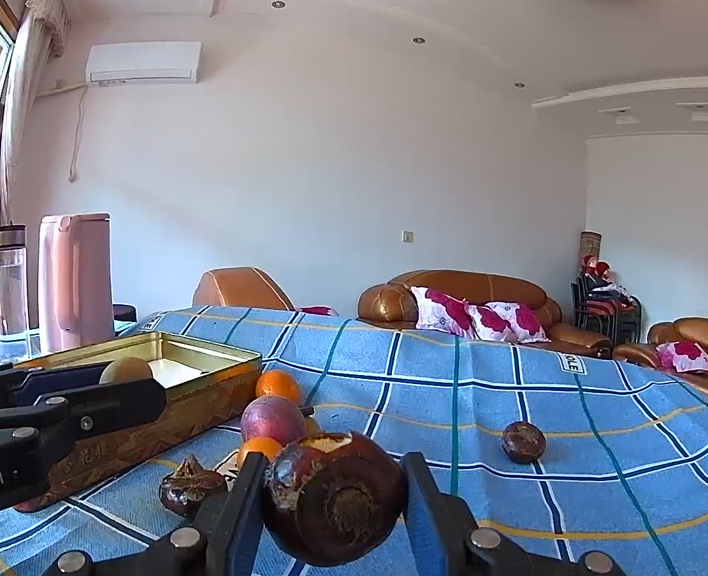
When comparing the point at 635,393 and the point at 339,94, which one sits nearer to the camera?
the point at 635,393

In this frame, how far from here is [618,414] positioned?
13.69 inches

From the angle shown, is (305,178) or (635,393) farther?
(305,178)

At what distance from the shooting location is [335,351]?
492 mm

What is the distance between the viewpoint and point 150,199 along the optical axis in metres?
2.350

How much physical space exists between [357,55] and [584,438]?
3.267 m

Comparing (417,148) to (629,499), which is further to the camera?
(417,148)

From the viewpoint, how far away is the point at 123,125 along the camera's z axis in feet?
7.229

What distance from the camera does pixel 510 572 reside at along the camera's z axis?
0.057 meters

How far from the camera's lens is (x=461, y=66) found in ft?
10.480

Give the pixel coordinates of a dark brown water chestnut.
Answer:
(334, 500)

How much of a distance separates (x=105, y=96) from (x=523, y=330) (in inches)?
138.55

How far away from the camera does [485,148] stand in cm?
344.0

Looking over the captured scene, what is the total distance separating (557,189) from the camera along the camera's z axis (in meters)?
3.909

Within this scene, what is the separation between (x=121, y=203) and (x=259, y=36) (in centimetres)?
160.4

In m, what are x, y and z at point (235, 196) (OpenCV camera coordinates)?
(-0.805, -0.660, 2.594)

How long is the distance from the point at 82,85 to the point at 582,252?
5.059m

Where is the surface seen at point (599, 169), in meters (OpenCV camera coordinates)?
(2.963, -1.580, 3.948)
